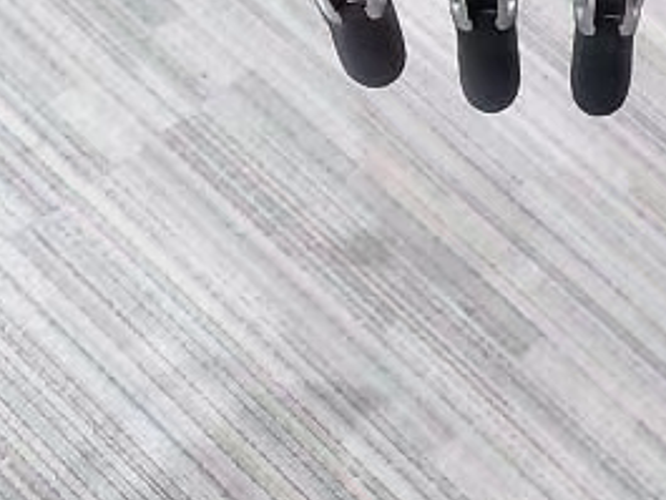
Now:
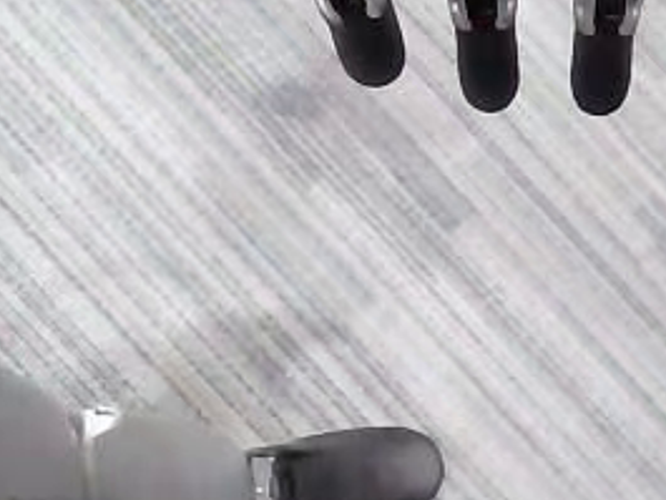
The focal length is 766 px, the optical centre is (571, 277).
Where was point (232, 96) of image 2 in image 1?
[310, 253]
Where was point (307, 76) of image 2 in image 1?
[374, 224]
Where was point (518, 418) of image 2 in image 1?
out of view
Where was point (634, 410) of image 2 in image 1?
out of view
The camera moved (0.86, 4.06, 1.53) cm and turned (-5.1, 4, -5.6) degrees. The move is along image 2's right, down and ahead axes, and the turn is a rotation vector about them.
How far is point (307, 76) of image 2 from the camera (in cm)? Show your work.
Match in image 1: (374, 224)
Lens distortion: small
With the camera's turn undone = (374, 224) rotated by (5.1, -4, 5.6) degrees = (323, 131)
Shift in y = 131 - 76 = 55 px
Pixels from centre = 131 - 277 = -146 px
Depth = (focal length * move down - pixels from centre * move ahead) / shift = (766 * 4.06 - (-146) * 1.53) / 55 = (3109.96 - (-223.38)) / 55 = 3333.34 / 55 = 60.6 cm
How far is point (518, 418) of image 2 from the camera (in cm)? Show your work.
Match in image 1: out of view, so can't triangulate
Depth ≈ 56.7 cm
